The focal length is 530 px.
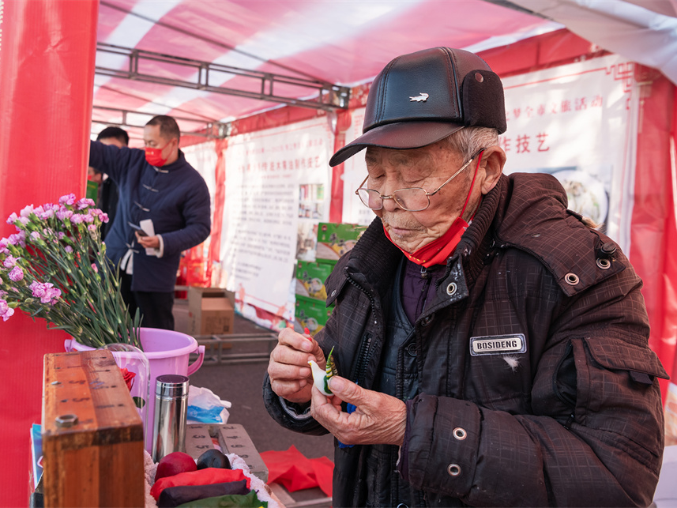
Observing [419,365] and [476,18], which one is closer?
[419,365]

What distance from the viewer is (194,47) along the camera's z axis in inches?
206

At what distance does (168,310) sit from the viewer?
347 centimetres

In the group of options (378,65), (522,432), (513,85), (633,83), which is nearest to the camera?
(522,432)

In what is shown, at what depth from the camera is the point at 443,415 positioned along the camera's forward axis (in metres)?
0.92

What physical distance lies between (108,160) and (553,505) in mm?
3373

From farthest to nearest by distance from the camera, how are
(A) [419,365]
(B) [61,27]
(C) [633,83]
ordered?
(C) [633,83] > (B) [61,27] > (A) [419,365]

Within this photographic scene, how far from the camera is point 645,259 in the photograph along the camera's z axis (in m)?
3.08

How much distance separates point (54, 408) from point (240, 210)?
747 centimetres

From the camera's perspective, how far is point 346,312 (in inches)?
49.9

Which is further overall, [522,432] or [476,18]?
[476,18]

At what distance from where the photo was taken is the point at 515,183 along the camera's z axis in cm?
119

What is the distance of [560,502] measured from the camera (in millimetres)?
893

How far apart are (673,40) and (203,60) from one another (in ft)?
14.3

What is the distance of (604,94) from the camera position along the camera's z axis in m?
3.27

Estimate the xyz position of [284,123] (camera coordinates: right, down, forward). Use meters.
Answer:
(-0.71, -1.72, 6.98)

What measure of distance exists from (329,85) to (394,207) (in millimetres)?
4932

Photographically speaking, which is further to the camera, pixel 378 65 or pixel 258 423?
pixel 378 65

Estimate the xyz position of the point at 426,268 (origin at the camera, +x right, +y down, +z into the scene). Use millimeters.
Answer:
(200, 32, 1209)

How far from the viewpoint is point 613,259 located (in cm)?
99

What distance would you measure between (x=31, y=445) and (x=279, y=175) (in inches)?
228

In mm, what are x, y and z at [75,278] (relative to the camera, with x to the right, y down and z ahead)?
(-806, 75, 1623)

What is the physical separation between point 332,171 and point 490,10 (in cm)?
284
